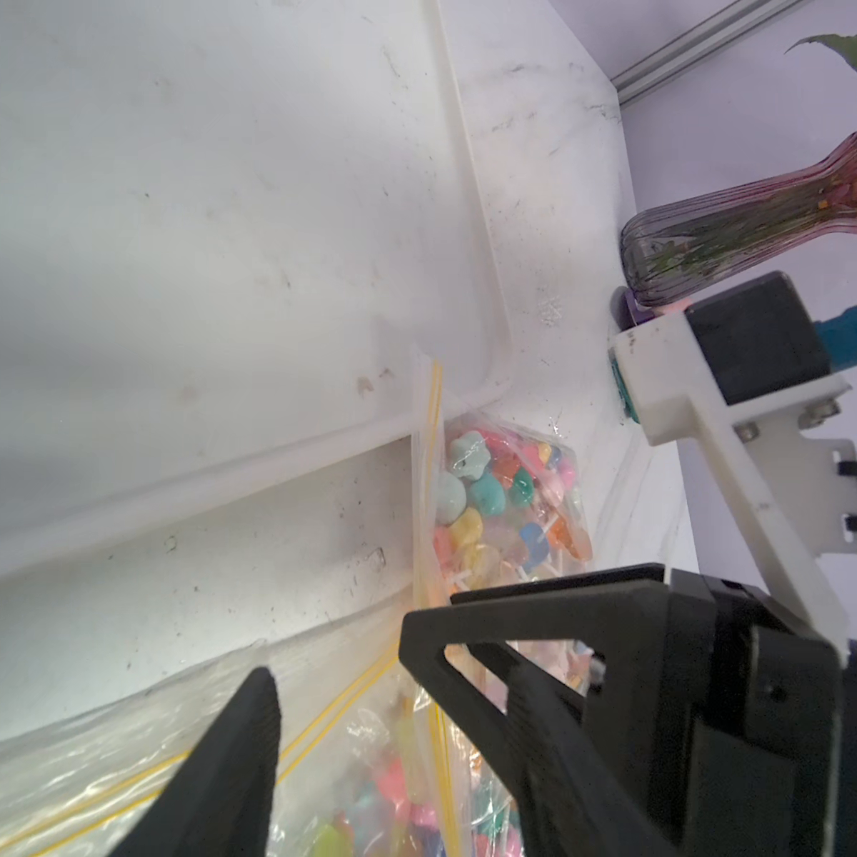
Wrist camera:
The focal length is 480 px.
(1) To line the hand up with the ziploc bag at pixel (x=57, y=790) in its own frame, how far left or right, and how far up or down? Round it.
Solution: Left by 9 cm / down by 4 cm
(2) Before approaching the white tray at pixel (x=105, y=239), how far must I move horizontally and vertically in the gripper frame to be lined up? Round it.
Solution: Left by 9 cm / up by 7 cm
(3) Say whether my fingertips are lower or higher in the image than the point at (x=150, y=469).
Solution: Lower
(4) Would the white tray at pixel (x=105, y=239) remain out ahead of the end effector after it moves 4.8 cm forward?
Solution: Yep
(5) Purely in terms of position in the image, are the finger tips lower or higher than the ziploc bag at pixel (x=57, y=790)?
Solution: Higher
